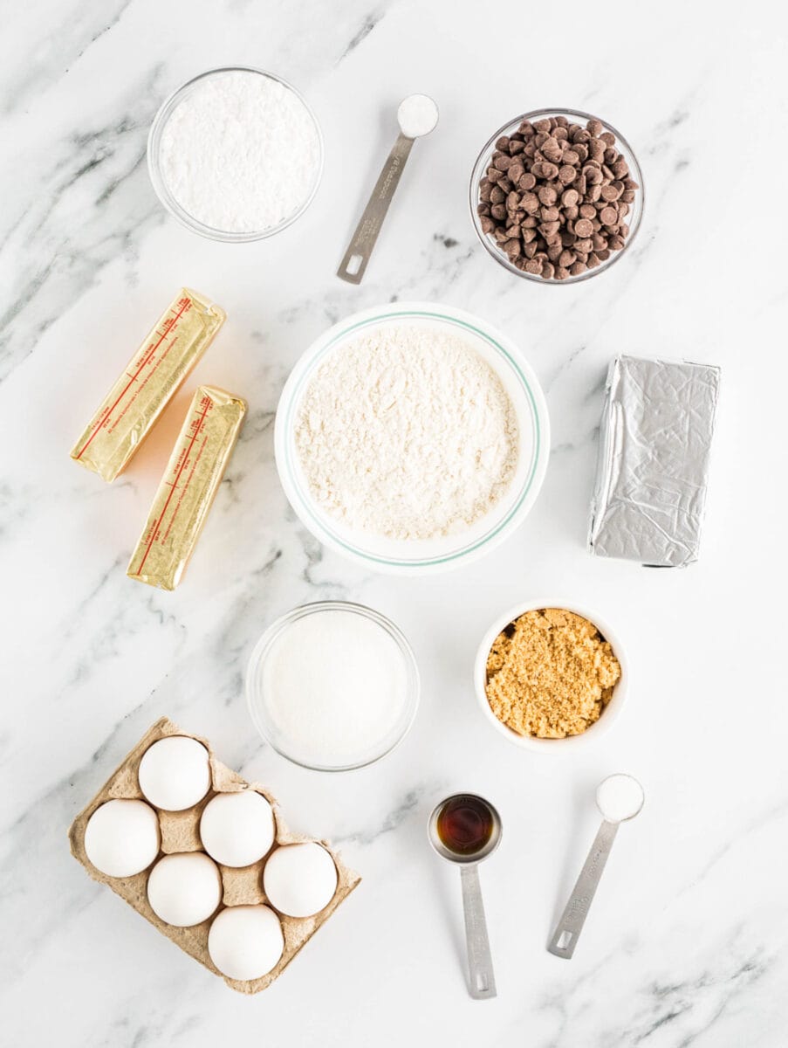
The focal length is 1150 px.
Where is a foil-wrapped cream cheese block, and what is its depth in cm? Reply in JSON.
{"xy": [654, 461], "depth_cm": 66.2}
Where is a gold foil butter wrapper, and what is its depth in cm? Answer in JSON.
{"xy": [187, 488], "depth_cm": 66.9}
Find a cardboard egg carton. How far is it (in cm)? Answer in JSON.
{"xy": [189, 840], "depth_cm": 65.5}
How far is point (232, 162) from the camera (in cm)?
64.7
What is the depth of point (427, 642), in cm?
70.0
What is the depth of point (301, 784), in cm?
70.1
